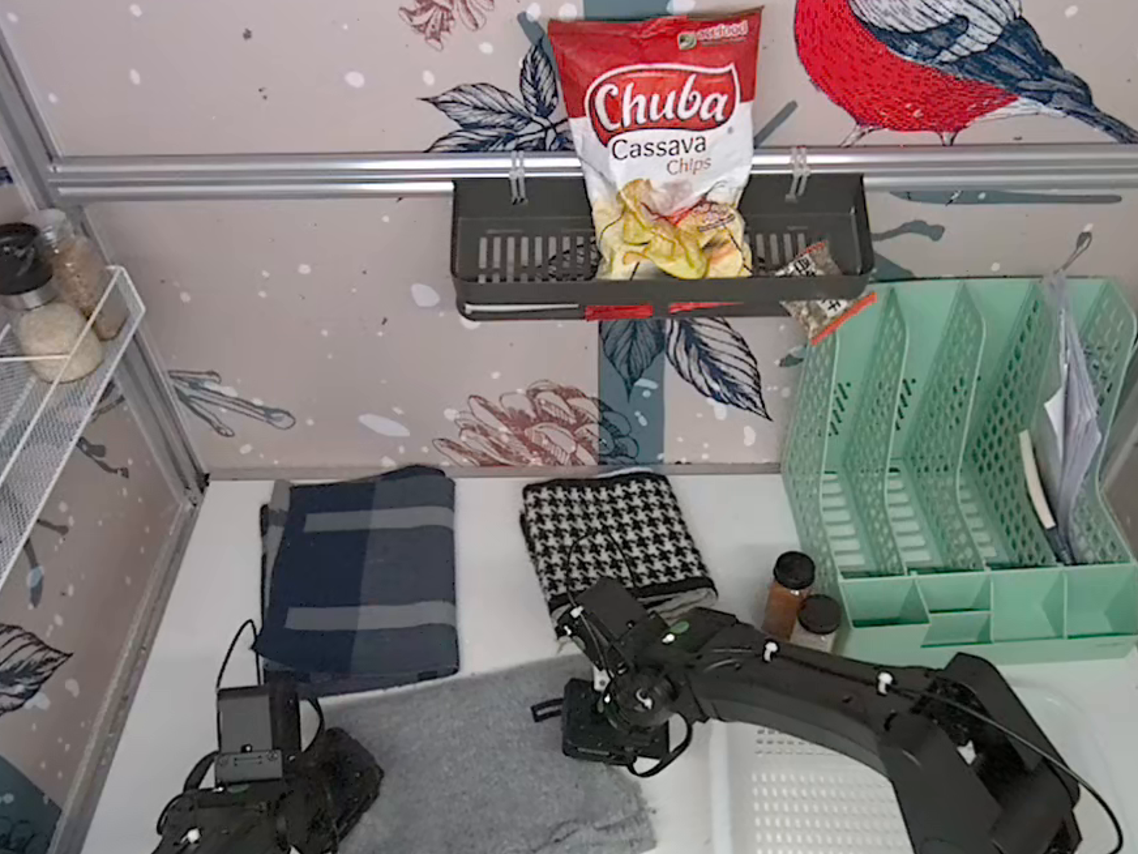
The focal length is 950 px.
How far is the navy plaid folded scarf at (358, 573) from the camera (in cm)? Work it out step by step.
Edges: (259, 573), (456, 573)
Actual span ≈ 23.2 cm
Apparent span = 456 − 259 = 197 px
Distance = focal length × actual span / apparent span = 950 × 23.2 / 197 = 111.9 cm
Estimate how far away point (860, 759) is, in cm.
59.7
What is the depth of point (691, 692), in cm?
70.7
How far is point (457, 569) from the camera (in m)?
1.133
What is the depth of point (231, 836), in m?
0.598
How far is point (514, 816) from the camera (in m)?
0.886
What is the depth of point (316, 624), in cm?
106.0
